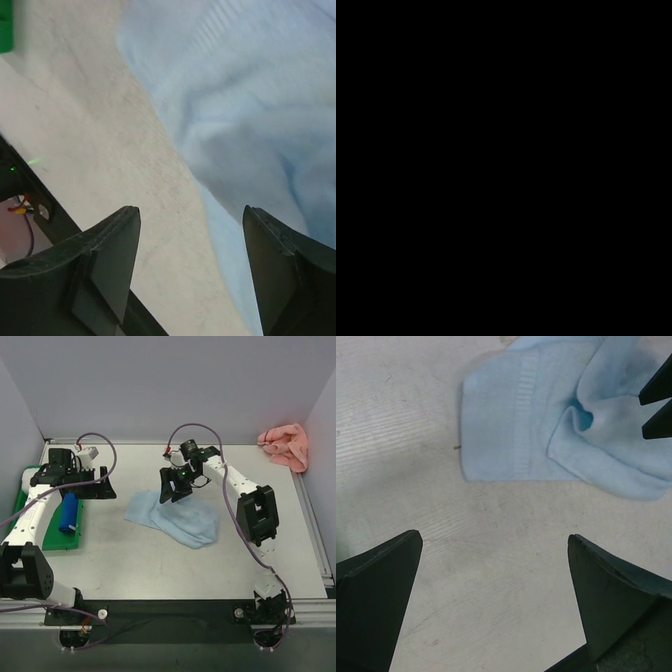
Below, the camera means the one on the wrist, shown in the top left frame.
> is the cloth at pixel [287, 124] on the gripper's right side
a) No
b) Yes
b) Yes
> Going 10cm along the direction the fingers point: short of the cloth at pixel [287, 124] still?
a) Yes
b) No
b) No
